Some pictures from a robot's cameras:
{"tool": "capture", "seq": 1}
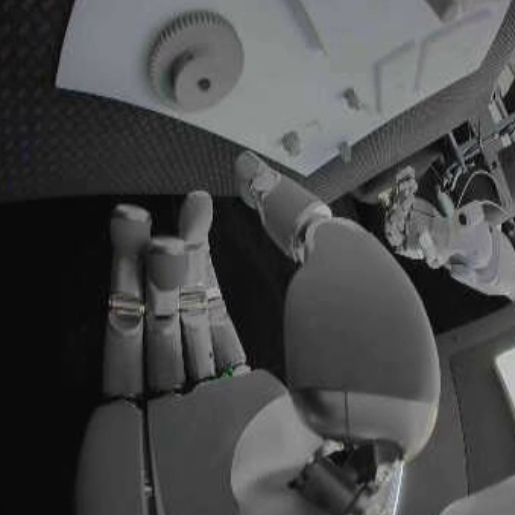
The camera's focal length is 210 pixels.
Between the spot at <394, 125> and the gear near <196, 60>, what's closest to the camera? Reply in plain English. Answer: Of the spot at <394, 125> and the gear near <196, 60>, the camera is closer to the gear near <196, 60>.
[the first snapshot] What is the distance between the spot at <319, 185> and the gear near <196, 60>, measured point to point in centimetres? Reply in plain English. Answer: The distance from the spot at <319, 185> to the gear near <196, 60> is 45.4 cm.
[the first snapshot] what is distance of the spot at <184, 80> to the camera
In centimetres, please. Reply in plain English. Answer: The depth of the spot at <184, 80> is 9.5 cm.
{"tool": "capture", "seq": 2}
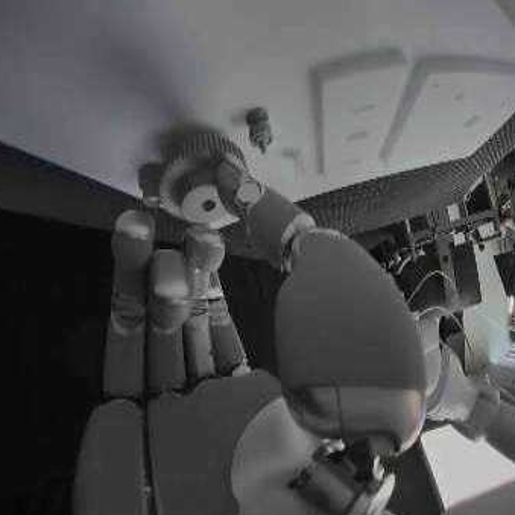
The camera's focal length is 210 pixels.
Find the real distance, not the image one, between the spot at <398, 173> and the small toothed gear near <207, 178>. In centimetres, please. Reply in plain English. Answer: The direct distance between the spot at <398, 173> and the small toothed gear near <207, 178> works out to 24.5 cm.
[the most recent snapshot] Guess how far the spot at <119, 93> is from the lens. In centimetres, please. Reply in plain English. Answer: The spot at <119, 93> sits 7.1 cm from the camera.
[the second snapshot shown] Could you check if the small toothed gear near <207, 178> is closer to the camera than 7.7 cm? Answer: nope
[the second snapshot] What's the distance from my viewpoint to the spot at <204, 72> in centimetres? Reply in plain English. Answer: The camera depth at the spot at <204, 72> is 7.7 cm.
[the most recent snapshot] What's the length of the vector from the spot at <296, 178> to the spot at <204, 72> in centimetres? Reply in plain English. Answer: Taking depth into account, the spot at <296, 178> and the spot at <204, 72> are 13.7 cm apart.
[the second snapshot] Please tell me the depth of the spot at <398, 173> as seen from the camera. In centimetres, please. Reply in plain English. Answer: From the lens, the spot at <398, 173> is about 22.3 cm away.
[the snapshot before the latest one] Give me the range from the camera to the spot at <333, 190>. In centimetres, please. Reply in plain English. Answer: Measured from the camera, the spot at <333, 190> is 60.3 cm away.
